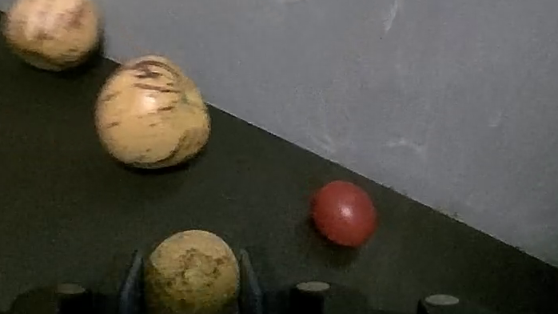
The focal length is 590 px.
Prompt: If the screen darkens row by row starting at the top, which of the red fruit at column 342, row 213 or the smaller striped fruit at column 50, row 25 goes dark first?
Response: the smaller striped fruit

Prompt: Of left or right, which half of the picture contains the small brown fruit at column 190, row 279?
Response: left

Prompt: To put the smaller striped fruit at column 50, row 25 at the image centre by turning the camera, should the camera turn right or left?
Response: left

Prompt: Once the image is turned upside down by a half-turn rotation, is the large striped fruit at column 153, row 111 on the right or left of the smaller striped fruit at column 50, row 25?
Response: left

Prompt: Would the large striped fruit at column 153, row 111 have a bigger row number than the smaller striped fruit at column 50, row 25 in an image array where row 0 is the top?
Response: yes

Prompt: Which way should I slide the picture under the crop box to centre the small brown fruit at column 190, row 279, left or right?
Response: right

